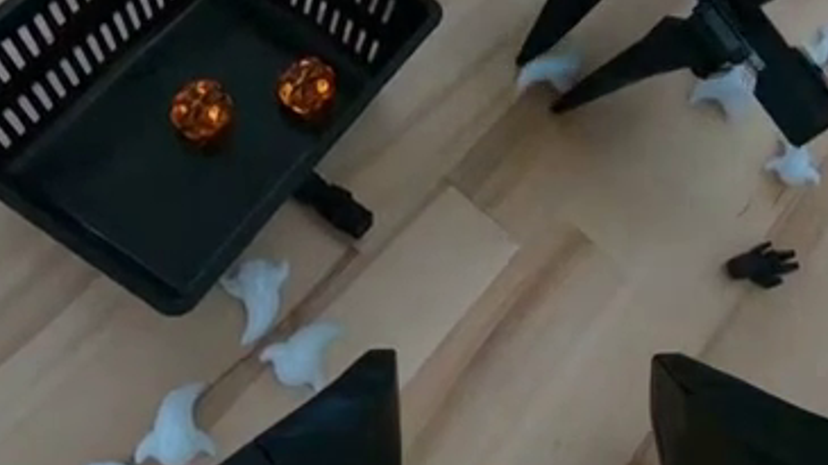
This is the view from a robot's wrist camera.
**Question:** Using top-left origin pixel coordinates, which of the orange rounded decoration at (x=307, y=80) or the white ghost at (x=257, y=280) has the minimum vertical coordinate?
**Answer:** The orange rounded decoration.

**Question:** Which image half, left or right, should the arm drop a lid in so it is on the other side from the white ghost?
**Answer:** Right.

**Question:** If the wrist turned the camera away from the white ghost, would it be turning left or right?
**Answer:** Right.

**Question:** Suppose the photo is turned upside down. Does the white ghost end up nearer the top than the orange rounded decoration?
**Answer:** Yes.

